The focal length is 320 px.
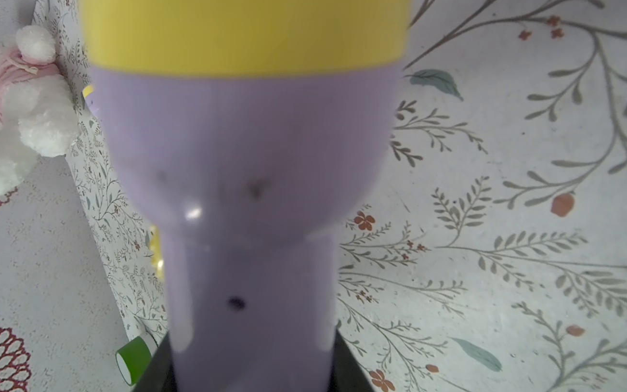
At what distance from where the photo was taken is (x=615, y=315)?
0.595 feet

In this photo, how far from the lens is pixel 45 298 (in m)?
0.623

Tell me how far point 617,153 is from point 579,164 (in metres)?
0.012

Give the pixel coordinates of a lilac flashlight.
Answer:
[244,130]

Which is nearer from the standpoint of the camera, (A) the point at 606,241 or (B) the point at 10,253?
(A) the point at 606,241

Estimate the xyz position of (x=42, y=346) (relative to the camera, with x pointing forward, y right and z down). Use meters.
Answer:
(0.612, -0.566, 0.297)

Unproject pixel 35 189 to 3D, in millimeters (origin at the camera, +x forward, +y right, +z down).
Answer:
(624, -622, -10)

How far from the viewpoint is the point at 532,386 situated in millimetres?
214

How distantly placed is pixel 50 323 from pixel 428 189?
2.625ft

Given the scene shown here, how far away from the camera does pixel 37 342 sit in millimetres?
606

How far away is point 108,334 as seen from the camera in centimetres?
71.3

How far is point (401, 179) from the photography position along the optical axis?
0.703 ft

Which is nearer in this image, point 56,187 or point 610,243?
point 610,243

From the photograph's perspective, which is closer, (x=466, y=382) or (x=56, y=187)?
(x=466, y=382)

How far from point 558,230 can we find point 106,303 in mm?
841

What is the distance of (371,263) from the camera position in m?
0.248

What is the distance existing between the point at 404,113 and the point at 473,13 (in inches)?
2.18

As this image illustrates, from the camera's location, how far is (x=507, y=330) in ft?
0.692
